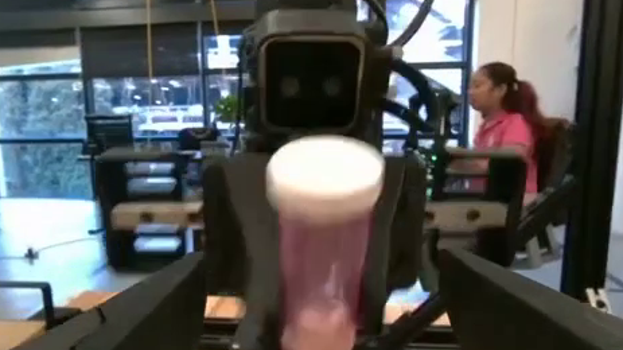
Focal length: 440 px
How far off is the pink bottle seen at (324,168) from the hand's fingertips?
2.7 centimetres
